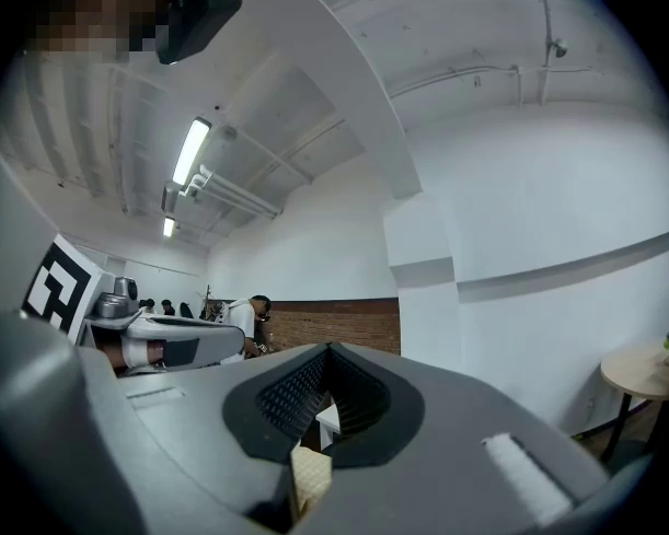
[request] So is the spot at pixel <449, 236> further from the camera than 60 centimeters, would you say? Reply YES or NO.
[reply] YES.
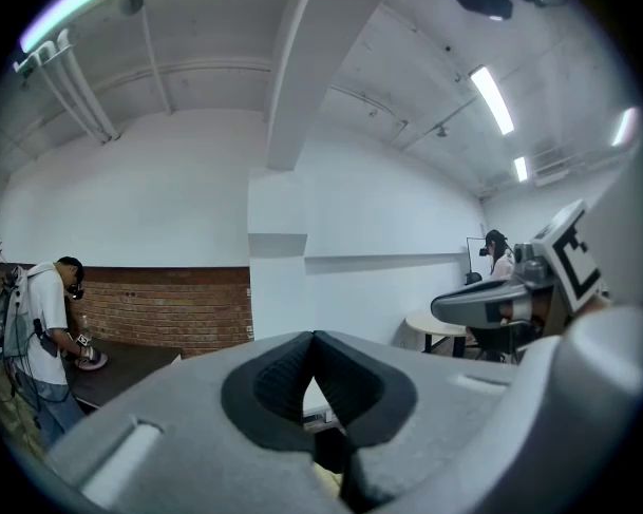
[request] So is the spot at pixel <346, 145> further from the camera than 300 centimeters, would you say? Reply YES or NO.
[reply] NO.
